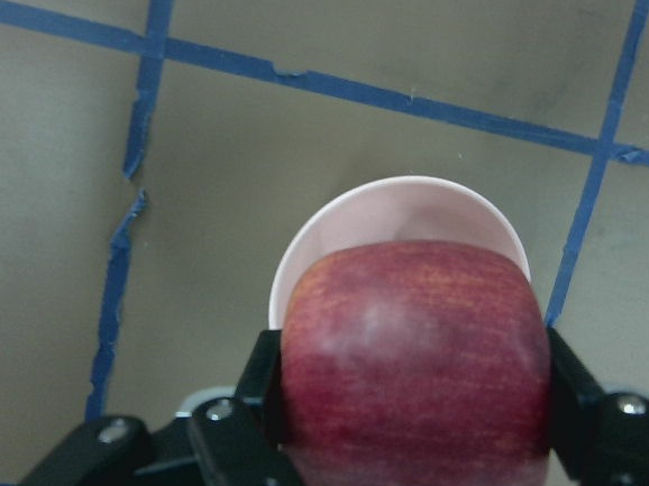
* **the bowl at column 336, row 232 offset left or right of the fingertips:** left by 1 inch
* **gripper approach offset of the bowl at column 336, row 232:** 3 inches
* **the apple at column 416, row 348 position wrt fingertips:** right by 0 inches; up by 1 inch; back by 1 inch
